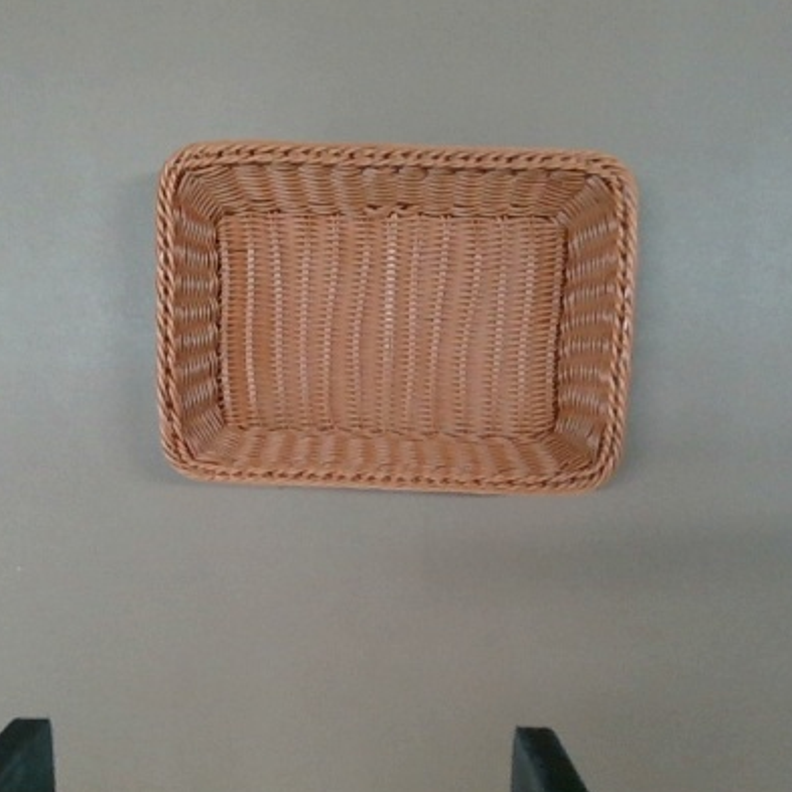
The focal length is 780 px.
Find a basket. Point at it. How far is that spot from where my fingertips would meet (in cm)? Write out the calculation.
Where the fingertips would meet: at (283, 769), depth ≈ 16.4 cm
Basket: at (387, 315), depth ≈ 62.4 cm
Ahead = object depth - fingertip depth = 62.4 - 16.4 = 46.0 cm
Right of the fingertips ≈ 5.4 cm
Down from the fingertips ≈ -18.9 cm
Straight-line distance = √(ahead² + right² + down²) = √(46.0² + 5.4² + (-18.9)²) = 50.0 cm
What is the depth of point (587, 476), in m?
0.564
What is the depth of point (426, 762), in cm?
68.1
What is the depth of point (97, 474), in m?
0.657
